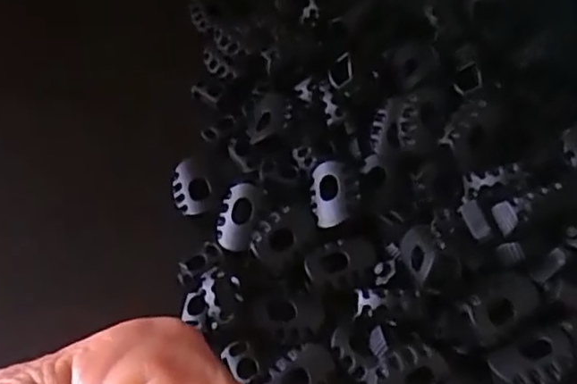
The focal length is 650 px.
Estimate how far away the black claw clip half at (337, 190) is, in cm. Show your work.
Endpoints: (332, 160), (332, 227)
True size: about 2.1 cm
Size in pixels = 227 - 160 = 67 px
Depth = focal length * true size / size in pixels = 650 * 2.1 / 67 = 20.4 cm
